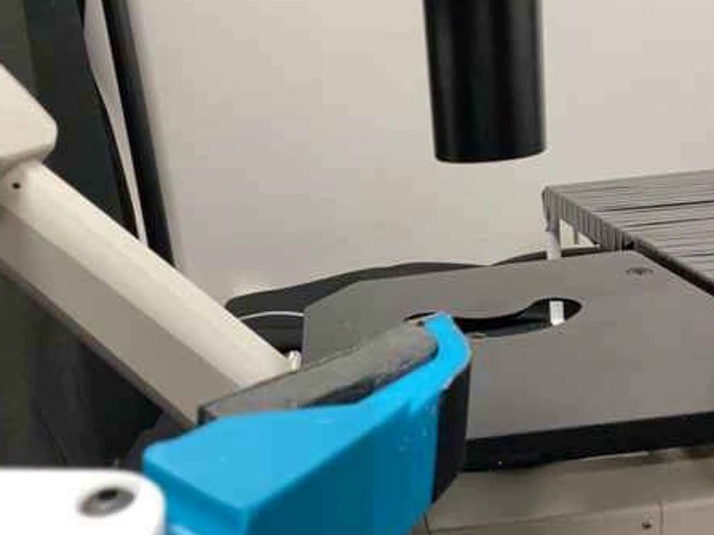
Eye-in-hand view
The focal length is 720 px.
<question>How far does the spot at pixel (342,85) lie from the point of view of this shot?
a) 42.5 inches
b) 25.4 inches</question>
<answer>a)</answer>
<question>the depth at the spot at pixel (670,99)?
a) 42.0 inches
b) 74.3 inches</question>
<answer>a)</answer>
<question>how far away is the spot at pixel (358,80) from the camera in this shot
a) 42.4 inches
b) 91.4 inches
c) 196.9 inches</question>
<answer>a)</answer>
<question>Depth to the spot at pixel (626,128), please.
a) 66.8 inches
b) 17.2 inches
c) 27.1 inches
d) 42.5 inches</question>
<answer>d)</answer>
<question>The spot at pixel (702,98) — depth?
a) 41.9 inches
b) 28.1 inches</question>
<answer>a)</answer>
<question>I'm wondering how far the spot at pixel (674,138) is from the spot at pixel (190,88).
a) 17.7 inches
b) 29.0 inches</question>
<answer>b)</answer>
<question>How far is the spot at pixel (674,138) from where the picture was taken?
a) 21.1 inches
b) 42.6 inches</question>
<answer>b)</answer>
